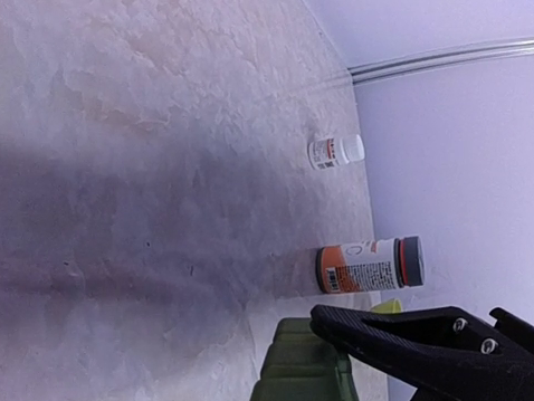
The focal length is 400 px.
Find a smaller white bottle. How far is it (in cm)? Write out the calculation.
Pixel: (344, 150)
Opposite edges: (310, 157), (362, 145)
Apparent size = √((362 - 310)² + (157 - 145)²) = 53 px
Physical size ≈ 6.1 cm
Depth = focal length · physical size / apparent size = 400 · 6.1 / 53 = 46.0 cm
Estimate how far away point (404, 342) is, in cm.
10.9
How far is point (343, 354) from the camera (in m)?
0.107
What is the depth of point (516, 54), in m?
0.695
